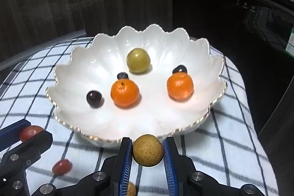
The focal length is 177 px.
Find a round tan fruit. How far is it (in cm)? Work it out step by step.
Pixel: (147, 150)
Endpoints: (147, 134), (147, 167)
Size in the image = 167 - 134 = 33 px
True size ≈ 2.2 cm
Distance = focal length * true size / size in the image = 177 * 2.2 / 33 = 11.8 cm
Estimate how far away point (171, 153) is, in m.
0.099
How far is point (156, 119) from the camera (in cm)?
27.1
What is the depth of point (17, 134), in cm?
13.6
